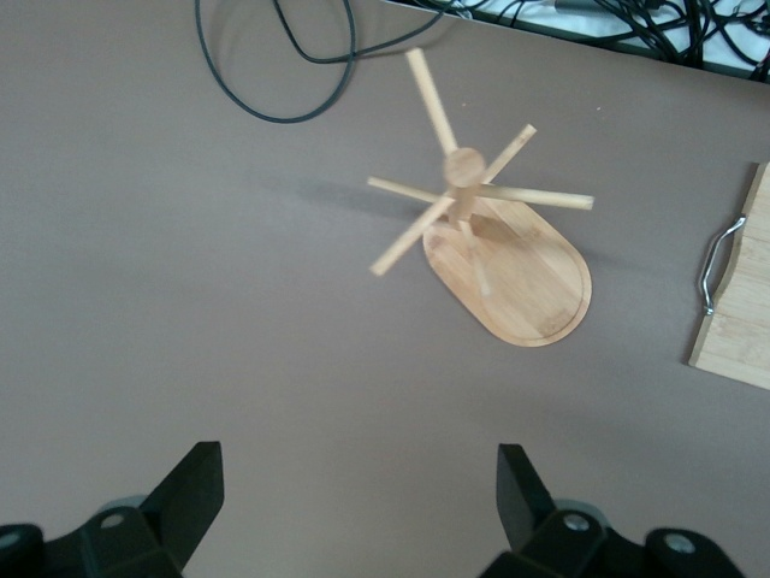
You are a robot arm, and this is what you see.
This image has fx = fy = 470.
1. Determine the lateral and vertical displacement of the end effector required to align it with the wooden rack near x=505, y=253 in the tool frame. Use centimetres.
Shift 15cm right and 8cm up.
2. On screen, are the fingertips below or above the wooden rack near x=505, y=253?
In the picture, the fingertips are below the wooden rack near x=505, y=253.
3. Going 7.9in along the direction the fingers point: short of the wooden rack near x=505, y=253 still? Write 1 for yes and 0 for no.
1
